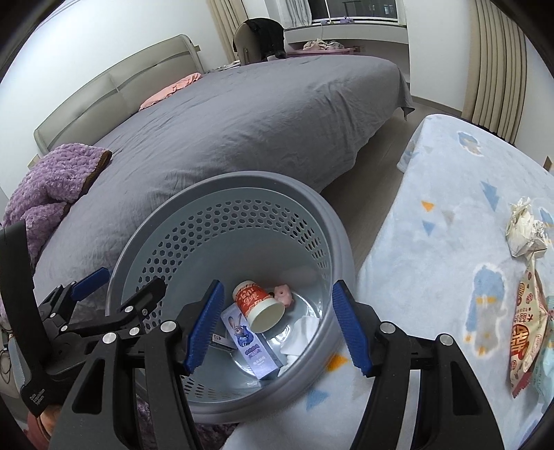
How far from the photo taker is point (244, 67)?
45.85 inches

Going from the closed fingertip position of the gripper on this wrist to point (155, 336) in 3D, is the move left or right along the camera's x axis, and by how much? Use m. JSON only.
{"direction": "left", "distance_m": 0.048}

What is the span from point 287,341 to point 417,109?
1908 mm

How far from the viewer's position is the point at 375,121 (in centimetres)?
67.1

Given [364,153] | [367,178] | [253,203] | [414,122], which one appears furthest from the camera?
[414,122]

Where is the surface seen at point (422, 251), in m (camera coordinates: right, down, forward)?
(0.127, 0.013, 0.156)

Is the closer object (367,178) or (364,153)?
(367,178)

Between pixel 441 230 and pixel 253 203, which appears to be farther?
pixel 253 203

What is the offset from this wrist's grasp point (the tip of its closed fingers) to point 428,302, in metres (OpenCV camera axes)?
(0.116, 0.015, 0.001)

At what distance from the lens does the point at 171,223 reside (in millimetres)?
268

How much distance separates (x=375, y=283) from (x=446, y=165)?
0.695ft

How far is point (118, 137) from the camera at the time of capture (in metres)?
0.84

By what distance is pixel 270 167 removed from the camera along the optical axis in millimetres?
410

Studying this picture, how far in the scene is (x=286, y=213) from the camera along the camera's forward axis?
0.25 m

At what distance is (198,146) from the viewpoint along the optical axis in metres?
0.34

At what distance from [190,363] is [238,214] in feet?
0.81

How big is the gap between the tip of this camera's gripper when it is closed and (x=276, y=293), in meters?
0.28

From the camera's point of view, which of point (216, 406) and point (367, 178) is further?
point (367, 178)

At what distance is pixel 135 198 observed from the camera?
0.950 ft

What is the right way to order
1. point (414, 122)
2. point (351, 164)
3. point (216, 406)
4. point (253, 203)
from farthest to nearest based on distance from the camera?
point (414, 122)
point (351, 164)
point (253, 203)
point (216, 406)

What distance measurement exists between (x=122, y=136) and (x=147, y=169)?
0.85 meters

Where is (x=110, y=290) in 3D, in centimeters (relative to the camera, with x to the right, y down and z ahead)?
(-19.3, 6.3, 18.4)

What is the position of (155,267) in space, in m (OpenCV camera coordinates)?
(-0.171, 0.043, 0.261)

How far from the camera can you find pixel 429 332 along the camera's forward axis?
0.12m

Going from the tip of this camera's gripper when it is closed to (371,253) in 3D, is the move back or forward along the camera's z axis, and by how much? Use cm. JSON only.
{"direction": "forward", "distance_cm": 4.0}

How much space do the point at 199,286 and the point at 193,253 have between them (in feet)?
0.20

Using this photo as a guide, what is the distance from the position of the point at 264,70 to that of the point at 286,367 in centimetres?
111.1
